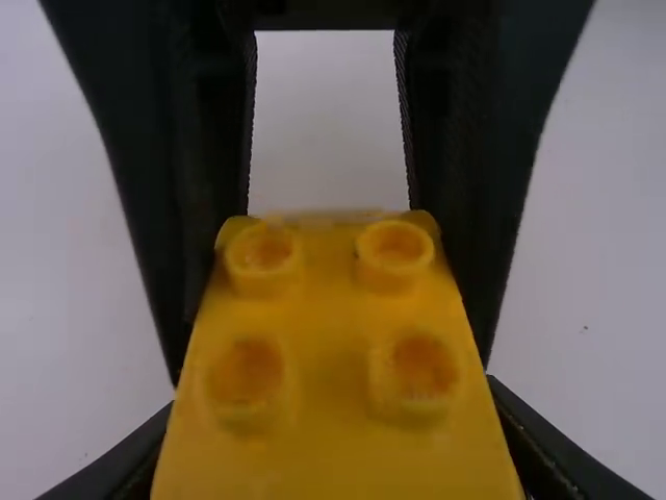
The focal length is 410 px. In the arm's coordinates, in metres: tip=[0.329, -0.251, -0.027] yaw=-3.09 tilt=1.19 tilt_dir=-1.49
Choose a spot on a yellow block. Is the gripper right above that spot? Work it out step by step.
Yellow block: at (334, 384)
Where the gripper would land: (344, 401)
Error right in the image ≈ 0.002 m
Error up in the image ≈ -0.017 m (measured in the arm's xy plane; from this camera angle, the point appears above the landing spot)
Image right, in the arm's axes = (cos(yaw), sin(yaw)) = (cos(-3.09), sin(-3.09)) = (-0.999, -0.052)
Image up, in the arm's axes = (-sin(yaw), cos(yaw)) = (0.052, -0.999)
Move = error right · image right + error up · image up = 0.002 · (-0.999, -0.052) + (-0.017) · (0.052, -0.999) = (-0.003, 0.017) m
Target = tip + move = (0.329, -0.251) + (-0.003, 0.017) = (0.326, -0.234) m
Length of the move = √((-0.003)² + 0.017²) = 0.017 m
Lined up (within 0.02 m)? 0.017 < 0.02, so yes
